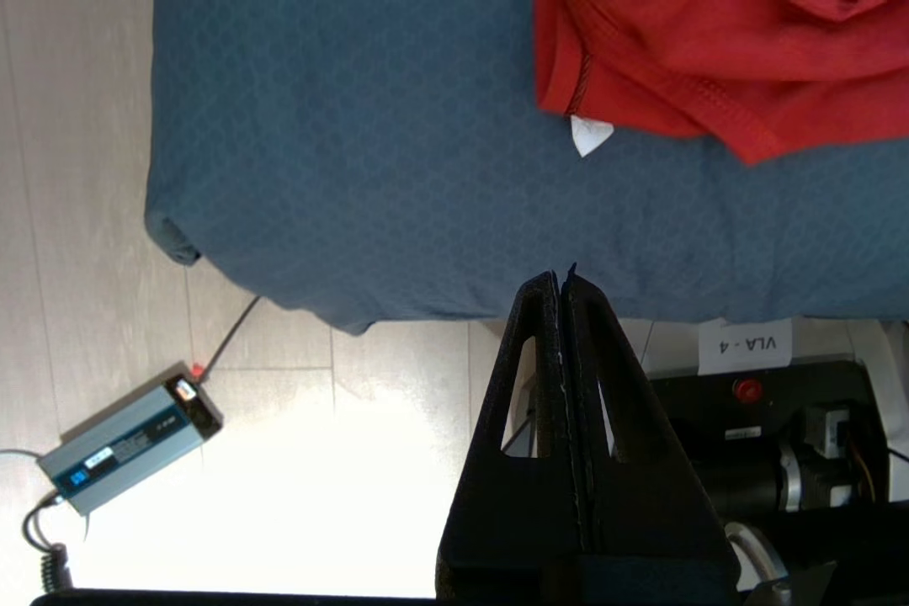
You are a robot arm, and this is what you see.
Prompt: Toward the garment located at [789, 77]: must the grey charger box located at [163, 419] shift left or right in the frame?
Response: right

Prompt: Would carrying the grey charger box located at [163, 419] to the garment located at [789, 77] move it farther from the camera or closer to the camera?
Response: closer

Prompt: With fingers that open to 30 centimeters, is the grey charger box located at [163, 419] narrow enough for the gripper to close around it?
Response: yes

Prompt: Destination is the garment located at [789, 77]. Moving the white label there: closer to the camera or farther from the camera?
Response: closer

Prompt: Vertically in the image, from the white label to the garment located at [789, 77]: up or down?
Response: up

